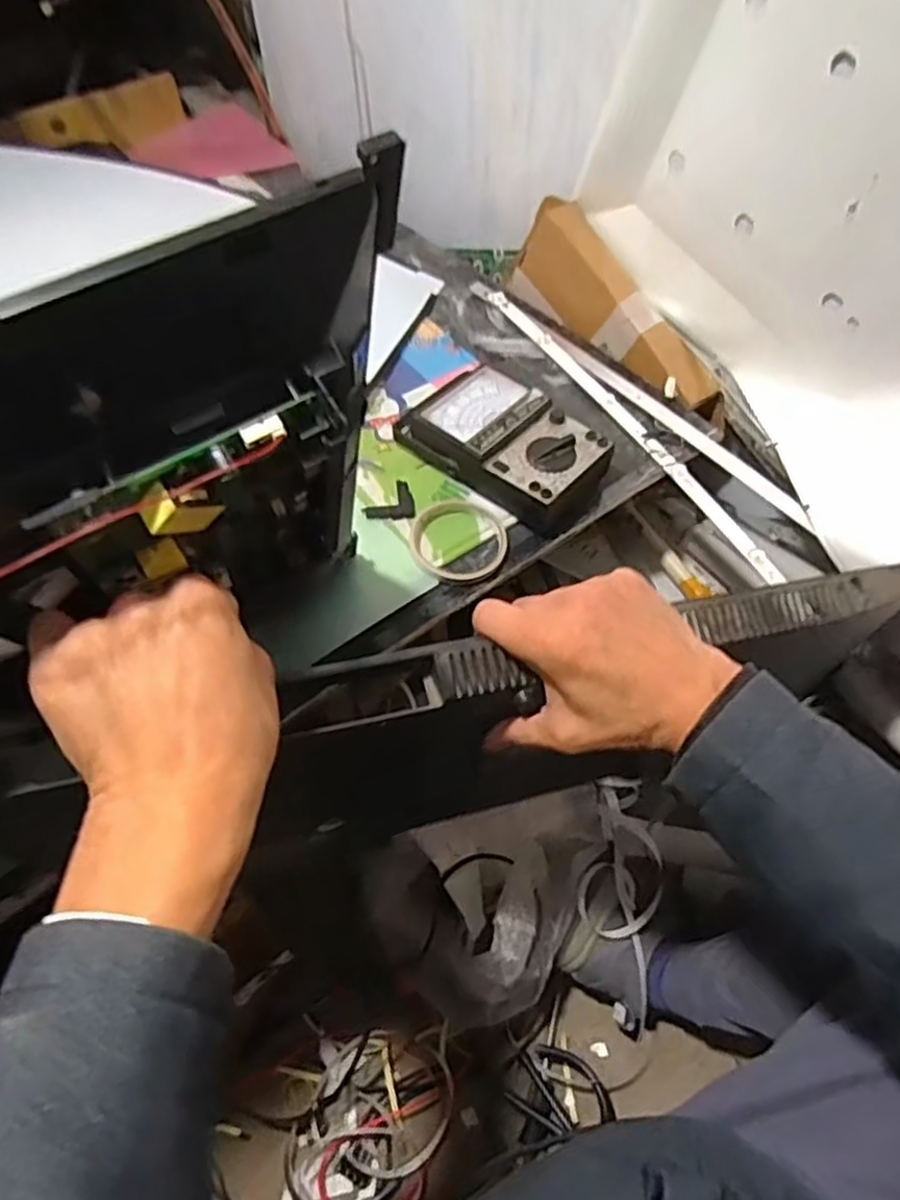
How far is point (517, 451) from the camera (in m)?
0.685
